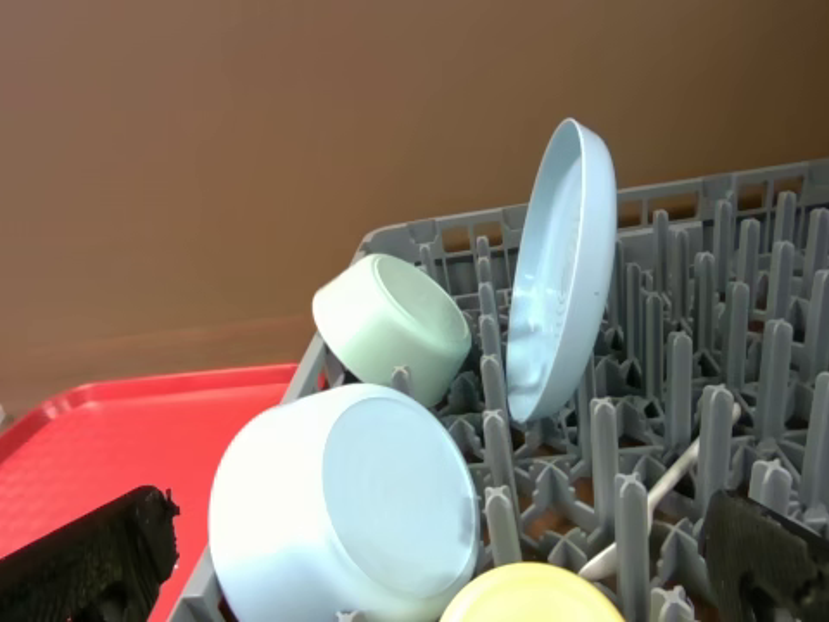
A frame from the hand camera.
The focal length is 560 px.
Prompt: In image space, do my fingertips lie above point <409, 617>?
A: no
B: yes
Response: B: yes

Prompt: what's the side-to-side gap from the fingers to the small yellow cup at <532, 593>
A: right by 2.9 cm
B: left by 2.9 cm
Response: A: right by 2.9 cm

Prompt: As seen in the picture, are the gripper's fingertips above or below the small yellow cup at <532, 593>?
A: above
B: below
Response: A: above

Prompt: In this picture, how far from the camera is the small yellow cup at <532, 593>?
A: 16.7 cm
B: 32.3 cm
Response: A: 16.7 cm

